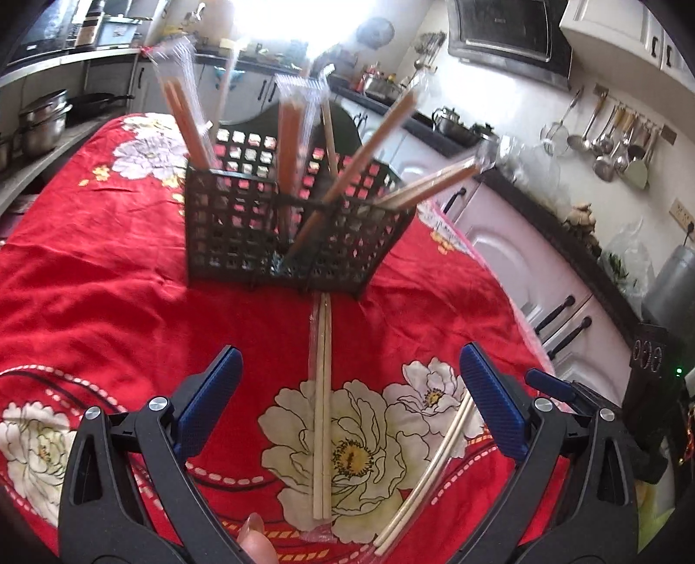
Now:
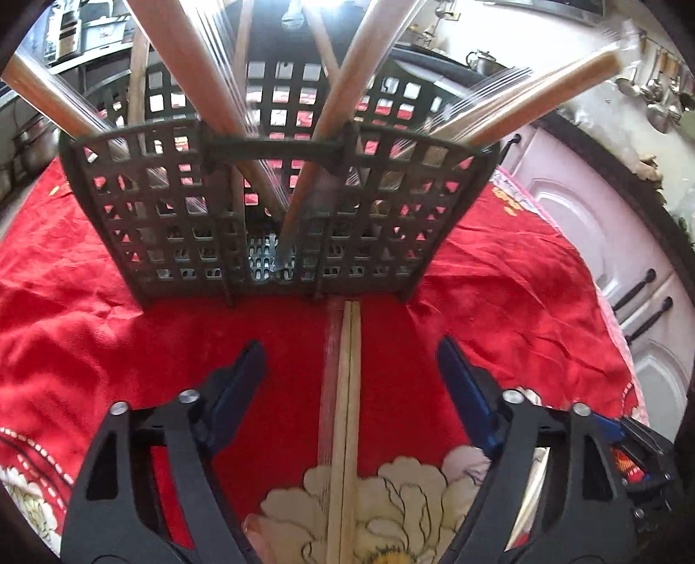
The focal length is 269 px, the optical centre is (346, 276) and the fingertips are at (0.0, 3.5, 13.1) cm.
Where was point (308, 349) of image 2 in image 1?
[300, 319]
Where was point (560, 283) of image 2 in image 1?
[475, 301]
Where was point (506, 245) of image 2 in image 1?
[432, 271]
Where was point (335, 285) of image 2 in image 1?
[317, 283]
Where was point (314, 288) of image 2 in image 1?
[305, 283]
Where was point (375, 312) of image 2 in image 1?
[340, 302]
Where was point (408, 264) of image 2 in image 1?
[360, 275]
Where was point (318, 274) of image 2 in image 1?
[309, 274]
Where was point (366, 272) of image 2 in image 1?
[336, 276]
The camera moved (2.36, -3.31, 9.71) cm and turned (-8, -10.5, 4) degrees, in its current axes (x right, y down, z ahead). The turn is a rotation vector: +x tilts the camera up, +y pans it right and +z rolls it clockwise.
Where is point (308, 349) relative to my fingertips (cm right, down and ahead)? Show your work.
Same point in image 1: (300, 319)
Lens distortion: small
With the camera's turn undone = (300, 319) rotated by (8, 10.5, -4) degrees = (352, 282)
Parallax in y = 282 - 349 = -67 px
Pixels from centre = 282 - 276 = 6 px
Depth = (focal length · move down - pixels from centre · move ahead) / parallax = (269 · (-3.31) - 6 · 9.71) / (-67) = (-890.39 - 58.26) / (-67) = -948.65 / (-67) = 14.2 cm
Right of the camera = (x - centre x) · depth / focal length = (308 - 346) · 14.2 / 269 = -2.0 cm
Down from the camera = (y - centre y) · depth / focal length = (349 - 276) · 14.2 / 269 = 3.9 cm
From the fingertips = (right, down, depth) - fingertips = (-2.0, 3.9, 14.2) - (0.0, 3.5, 13.1) = (-2.0, 0.4, 1.1) cm
If I closed now, would that point be between the fingertips? maybe
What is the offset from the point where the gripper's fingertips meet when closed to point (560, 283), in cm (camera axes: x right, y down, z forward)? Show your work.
Same point in image 1: (475, 301)
Lens distortion: significant, but it mostly cancels in the depth
With the camera's turn undone = (475, 301) rotated by (8, 10.5, -4) degrees = (542, 252)
Parallax in y = 252 - 283 = -31 px
Pixels from centre = 252 - 276 = -24 px
Depth = (focal length · move down - pixels from centre · move ahead) / parallax = (269 · (-3.31) - (-24) · 9.71) / (-31) = (-890.39 - (-233.04)) / (-31) = -657.35 / (-31) = 21.2 cm
Right of the camera ≈ 22.1 cm
Down from the camera ≈ 0.7 cm
From the fingertips = (right, down, depth) - fingertips = (22.1, 0.7, 21.2) - (0.0, 3.5, 13.1) = (22.1, -2.8, 8.1) cm
If I closed now, would that point be between the fingertips? no
